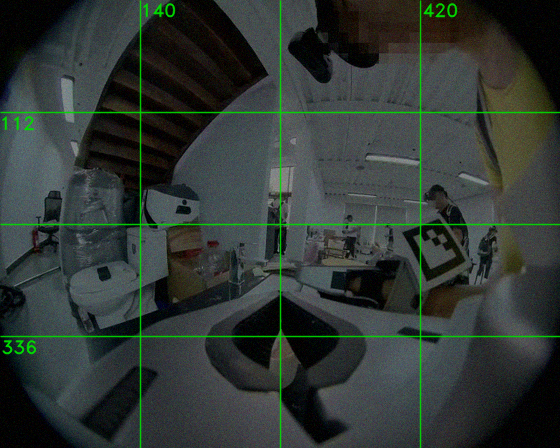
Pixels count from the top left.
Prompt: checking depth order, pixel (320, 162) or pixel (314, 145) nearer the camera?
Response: pixel (314, 145)

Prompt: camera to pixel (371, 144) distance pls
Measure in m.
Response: 2.22

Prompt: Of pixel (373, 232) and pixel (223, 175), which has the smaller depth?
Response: pixel (223, 175)

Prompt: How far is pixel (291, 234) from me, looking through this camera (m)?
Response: 1.97

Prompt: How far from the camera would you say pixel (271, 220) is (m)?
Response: 1.94

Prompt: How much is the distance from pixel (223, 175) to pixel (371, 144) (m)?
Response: 2.95

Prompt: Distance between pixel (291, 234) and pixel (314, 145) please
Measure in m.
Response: 2.11

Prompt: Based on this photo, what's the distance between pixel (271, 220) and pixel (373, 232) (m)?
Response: 3.90

